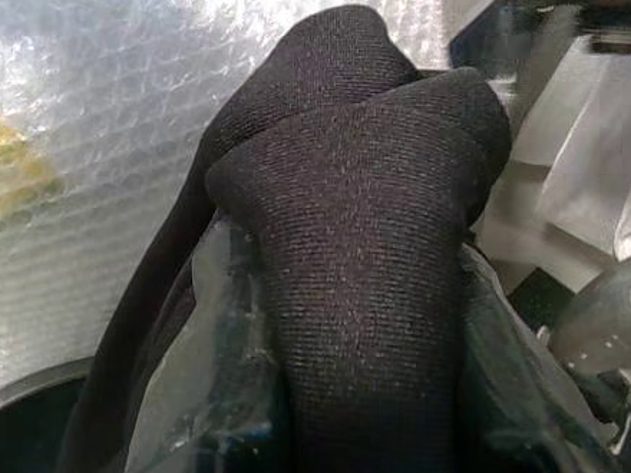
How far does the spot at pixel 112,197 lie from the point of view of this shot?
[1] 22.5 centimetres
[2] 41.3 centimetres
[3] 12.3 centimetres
[1] 22.5 centimetres

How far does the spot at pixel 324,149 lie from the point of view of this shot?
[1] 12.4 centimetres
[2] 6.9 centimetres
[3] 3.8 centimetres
[2] 6.9 centimetres

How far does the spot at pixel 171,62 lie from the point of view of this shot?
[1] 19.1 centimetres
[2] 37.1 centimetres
[1] 19.1 centimetres

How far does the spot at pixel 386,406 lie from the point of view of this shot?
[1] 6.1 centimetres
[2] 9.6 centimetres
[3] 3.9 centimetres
[1] 6.1 centimetres

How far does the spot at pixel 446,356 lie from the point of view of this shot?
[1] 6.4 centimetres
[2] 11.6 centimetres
[1] 6.4 centimetres

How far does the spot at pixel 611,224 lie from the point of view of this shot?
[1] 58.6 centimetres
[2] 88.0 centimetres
[1] 58.6 centimetres

